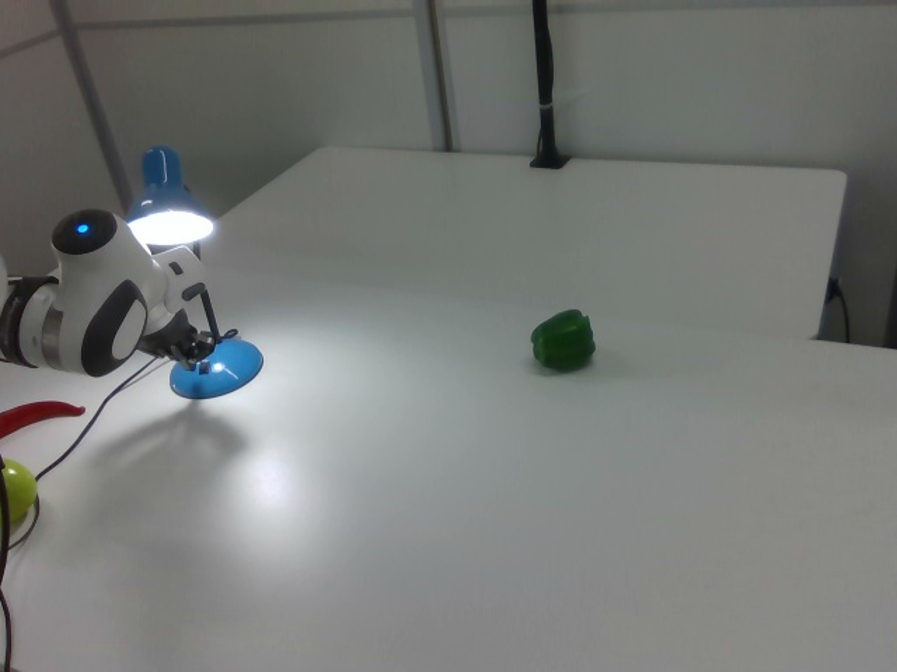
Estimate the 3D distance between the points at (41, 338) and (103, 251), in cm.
11.5
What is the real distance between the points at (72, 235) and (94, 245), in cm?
3.0
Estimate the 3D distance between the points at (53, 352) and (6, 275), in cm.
19.3
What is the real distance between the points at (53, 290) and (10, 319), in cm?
5.4
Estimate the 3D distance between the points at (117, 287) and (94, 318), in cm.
4.5
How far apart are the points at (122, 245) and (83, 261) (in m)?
0.046
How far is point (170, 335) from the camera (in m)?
1.101
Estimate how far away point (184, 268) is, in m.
1.072
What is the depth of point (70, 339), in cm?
90.9
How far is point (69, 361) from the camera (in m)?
0.922
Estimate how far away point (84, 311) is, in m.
0.913
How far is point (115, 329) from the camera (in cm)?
92.8
